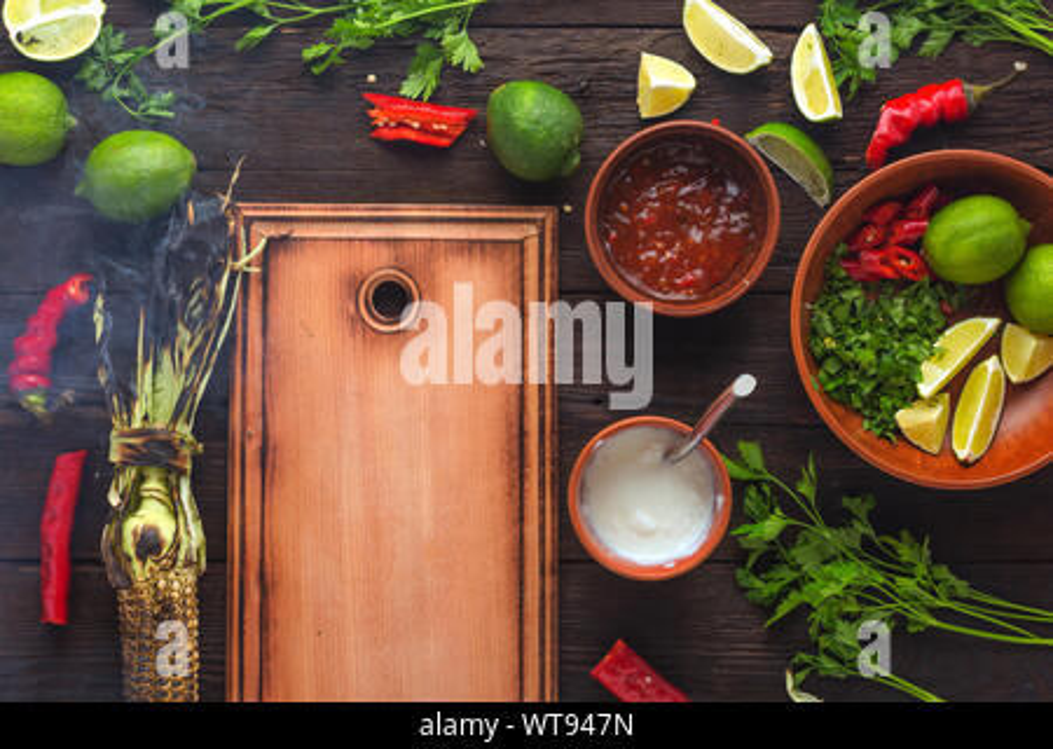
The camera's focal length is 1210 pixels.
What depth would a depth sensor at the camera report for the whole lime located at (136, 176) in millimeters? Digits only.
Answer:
618
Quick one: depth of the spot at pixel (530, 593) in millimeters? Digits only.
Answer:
655
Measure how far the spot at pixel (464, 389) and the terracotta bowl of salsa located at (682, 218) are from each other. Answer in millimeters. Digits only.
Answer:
148
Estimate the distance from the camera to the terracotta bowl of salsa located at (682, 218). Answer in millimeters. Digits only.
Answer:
633
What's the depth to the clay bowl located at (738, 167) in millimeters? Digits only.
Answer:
631
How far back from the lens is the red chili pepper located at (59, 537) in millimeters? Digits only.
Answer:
646
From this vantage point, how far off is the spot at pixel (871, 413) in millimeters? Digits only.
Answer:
632
